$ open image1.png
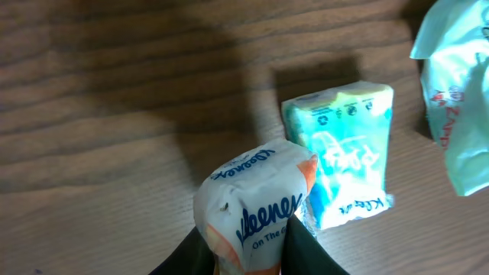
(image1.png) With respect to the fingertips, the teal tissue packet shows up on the right side of the frame.
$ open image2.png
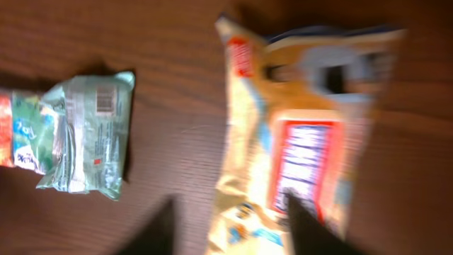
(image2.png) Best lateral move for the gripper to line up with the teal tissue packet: left.
